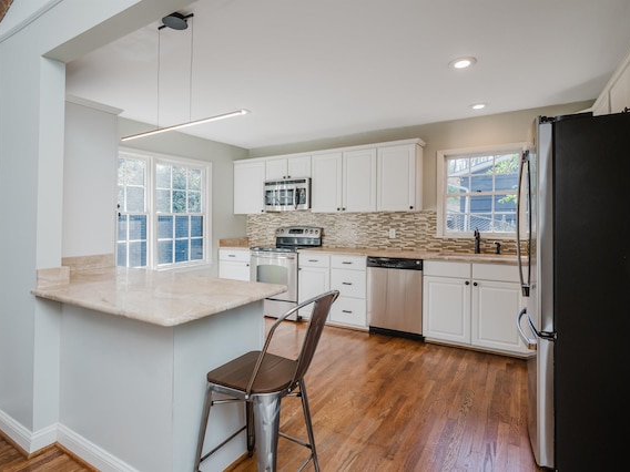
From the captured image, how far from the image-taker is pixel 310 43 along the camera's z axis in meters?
2.39

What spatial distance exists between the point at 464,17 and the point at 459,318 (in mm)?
2604

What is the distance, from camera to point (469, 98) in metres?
3.38

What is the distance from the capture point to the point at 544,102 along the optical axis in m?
3.48

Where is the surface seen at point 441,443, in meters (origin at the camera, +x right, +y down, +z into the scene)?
(0.72, 1.18, 2.02)

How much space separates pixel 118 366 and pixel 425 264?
288 centimetres

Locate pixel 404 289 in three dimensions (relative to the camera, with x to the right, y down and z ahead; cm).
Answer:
(95, 57, 379)

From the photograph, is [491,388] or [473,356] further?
[473,356]

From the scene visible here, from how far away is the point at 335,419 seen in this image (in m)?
2.25

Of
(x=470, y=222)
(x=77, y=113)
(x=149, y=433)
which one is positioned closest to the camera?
(x=149, y=433)

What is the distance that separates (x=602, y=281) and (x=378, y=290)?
2446 mm

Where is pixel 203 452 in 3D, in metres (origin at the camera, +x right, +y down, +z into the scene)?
(-0.51, 1.00, 1.64)

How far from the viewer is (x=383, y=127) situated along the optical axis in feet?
14.7

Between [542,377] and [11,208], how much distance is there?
301cm

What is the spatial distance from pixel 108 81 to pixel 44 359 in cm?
230

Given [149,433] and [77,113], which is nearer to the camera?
[149,433]

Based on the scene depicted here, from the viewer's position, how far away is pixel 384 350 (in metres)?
3.48

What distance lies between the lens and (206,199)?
16.9 ft

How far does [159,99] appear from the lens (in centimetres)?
348

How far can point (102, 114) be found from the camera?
2616mm

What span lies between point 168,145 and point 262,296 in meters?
3.58

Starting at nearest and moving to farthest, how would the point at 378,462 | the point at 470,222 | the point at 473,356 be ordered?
the point at 378,462 → the point at 473,356 → the point at 470,222

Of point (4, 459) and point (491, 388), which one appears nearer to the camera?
point (4, 459)
